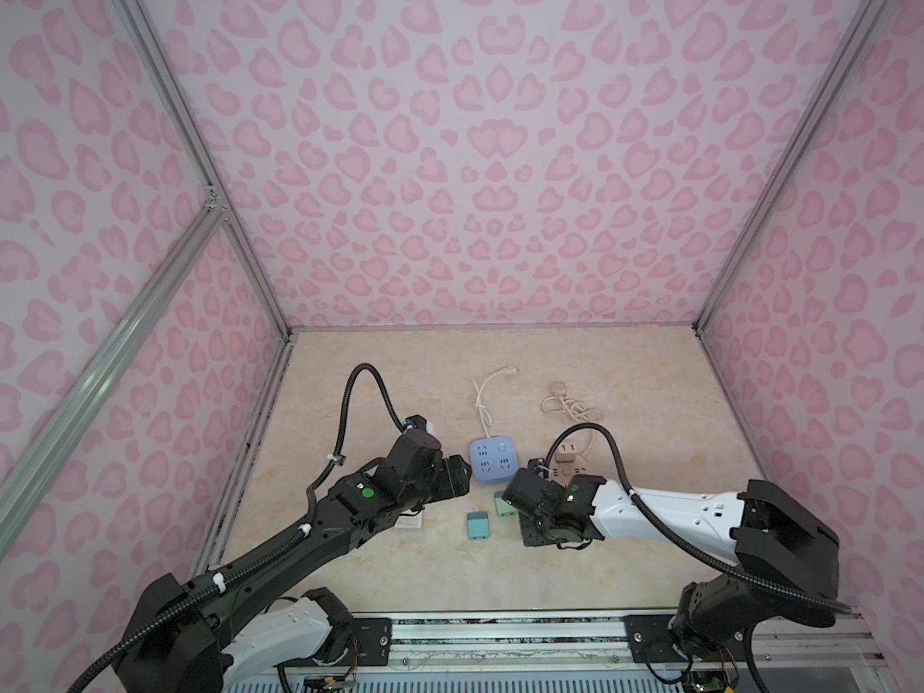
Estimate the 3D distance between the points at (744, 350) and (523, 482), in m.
0.772
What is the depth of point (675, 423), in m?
1.037
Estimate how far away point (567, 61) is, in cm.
79.2
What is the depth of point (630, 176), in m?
0.946
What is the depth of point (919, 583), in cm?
68.1
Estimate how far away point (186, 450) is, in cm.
87.7
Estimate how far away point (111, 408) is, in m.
0.699
